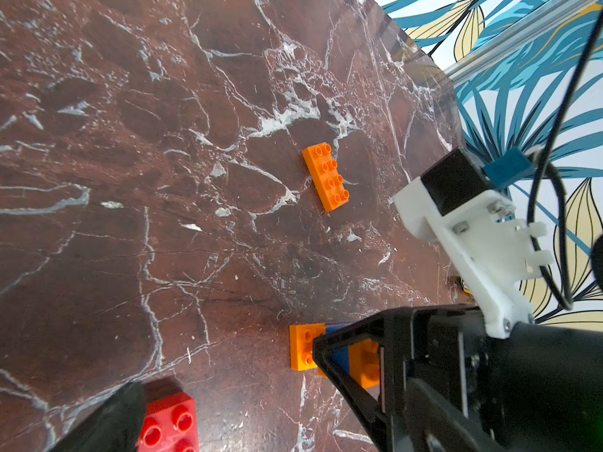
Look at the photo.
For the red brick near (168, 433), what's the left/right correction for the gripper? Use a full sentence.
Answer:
Relative to the jaws, the side-to-side position of the red brick near (168, 433) is 2 inches left.
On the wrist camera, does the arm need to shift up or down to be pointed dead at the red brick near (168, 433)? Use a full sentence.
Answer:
To face the red brick near (168, 433) head-on, the arm should shift in its camera frame down.
